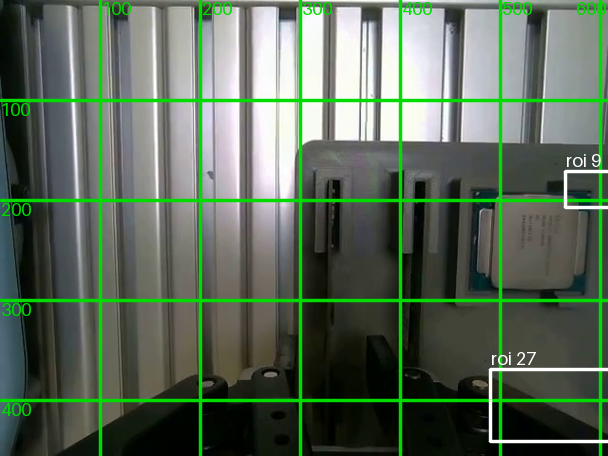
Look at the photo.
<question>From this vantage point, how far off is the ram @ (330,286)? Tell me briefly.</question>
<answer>Estimated at 0.171 m.</answer>
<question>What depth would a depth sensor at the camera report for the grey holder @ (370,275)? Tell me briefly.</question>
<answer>Roughly 0.179 m from the viewpoint.</answer>
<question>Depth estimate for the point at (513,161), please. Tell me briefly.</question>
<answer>Approximately 0.176 m.</answer>
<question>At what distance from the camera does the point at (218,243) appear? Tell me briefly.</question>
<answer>Estimated at 0.188 m.</answer>
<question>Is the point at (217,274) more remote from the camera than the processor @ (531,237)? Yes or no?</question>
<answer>yes</answer>
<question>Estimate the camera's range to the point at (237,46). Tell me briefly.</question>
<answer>It's 0.181 m away.</answer>
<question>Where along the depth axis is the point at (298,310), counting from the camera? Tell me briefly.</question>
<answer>0.183 m or so.</answer>
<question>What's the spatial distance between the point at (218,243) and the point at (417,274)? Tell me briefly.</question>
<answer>Approximately 0.096 m.</answer>
